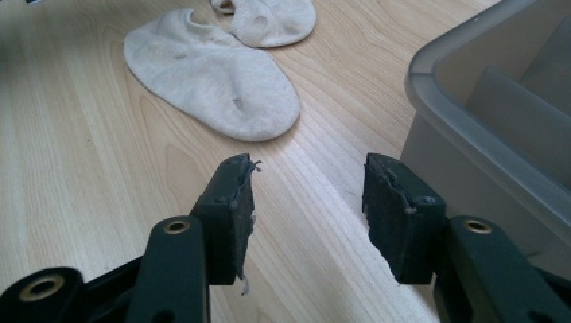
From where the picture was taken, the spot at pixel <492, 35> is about 0.131 m away.
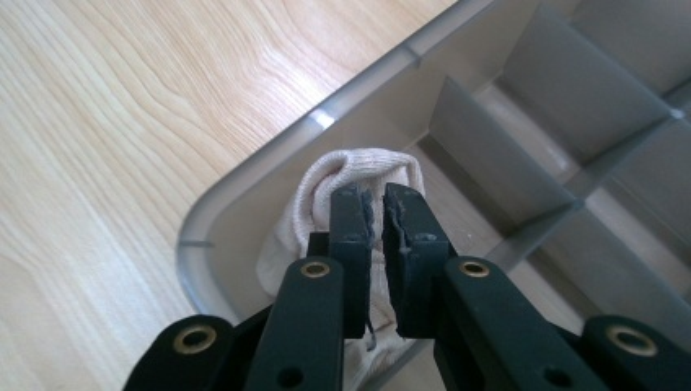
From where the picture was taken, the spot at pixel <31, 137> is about 0.206 m away.
